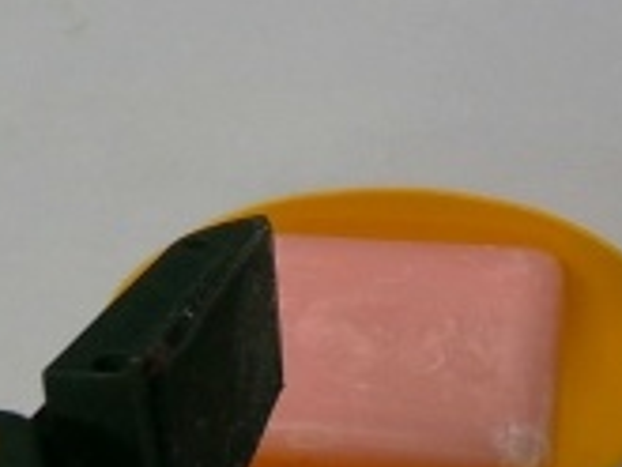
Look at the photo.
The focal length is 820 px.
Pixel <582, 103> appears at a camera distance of 0.26 metres.
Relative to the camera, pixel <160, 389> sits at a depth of 0.07 metres.
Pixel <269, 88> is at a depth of 0.30 metres.
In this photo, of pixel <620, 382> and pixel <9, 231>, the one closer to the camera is pixel <620, 382>.
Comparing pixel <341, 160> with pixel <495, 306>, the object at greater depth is pixel <341, 160>.
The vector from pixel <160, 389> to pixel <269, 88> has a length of 0.24 metres.
